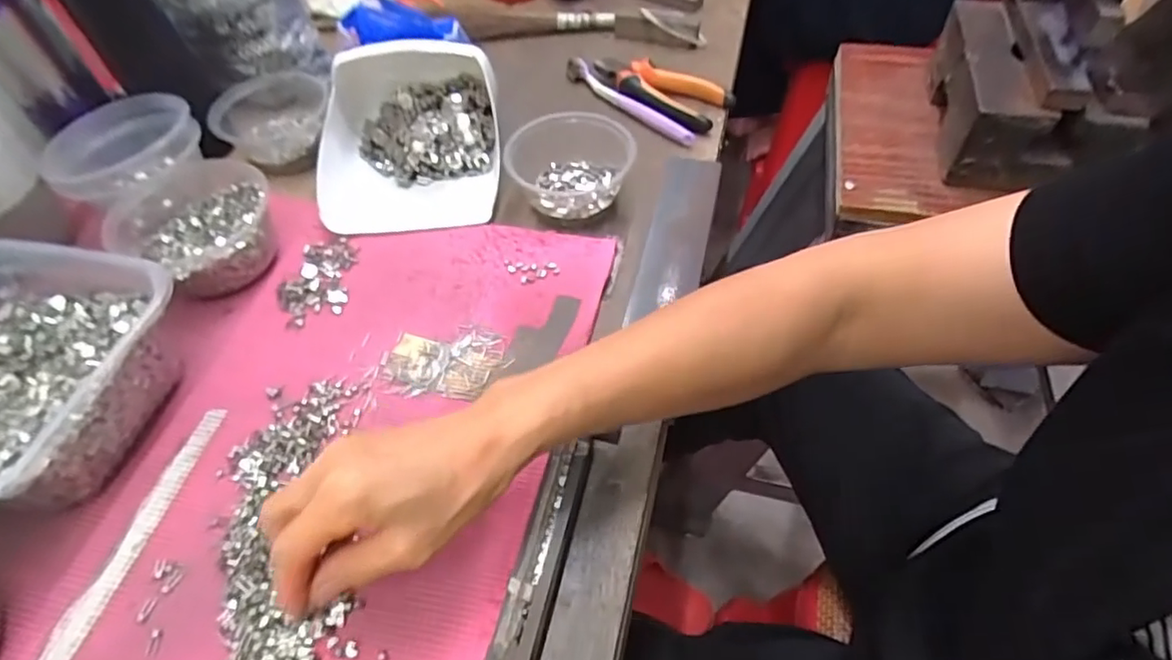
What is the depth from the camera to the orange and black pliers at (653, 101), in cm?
61.1
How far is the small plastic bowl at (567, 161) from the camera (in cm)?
52.3
